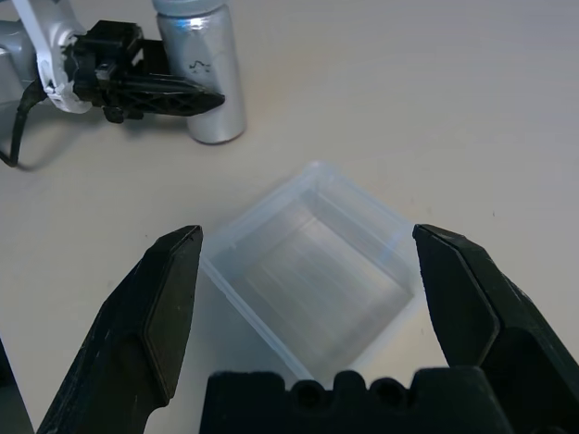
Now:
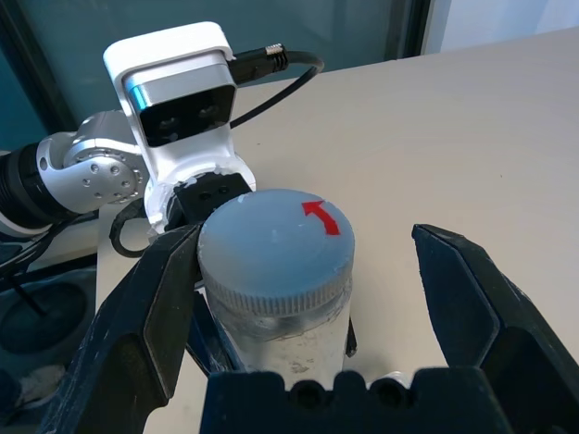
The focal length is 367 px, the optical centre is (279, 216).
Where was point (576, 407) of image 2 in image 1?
on the gripper
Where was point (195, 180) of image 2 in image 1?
moved
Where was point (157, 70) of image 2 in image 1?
out of view
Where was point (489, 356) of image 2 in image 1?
on the gripper
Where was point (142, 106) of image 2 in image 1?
out of view
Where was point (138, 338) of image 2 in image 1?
on the gripper
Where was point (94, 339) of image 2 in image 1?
on the gripper
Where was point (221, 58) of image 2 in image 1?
out of view
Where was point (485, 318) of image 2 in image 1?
on the gripper
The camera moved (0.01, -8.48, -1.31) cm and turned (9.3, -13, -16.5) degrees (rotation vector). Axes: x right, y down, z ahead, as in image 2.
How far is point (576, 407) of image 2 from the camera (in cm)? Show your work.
Same point in image 1: it moves with the camera, so can't triangulate
Depth ≈ 6.2 cm
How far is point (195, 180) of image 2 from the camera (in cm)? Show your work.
Same point in image 1: it moved, so can't triangulate
Depth ≈ 19.3 cm
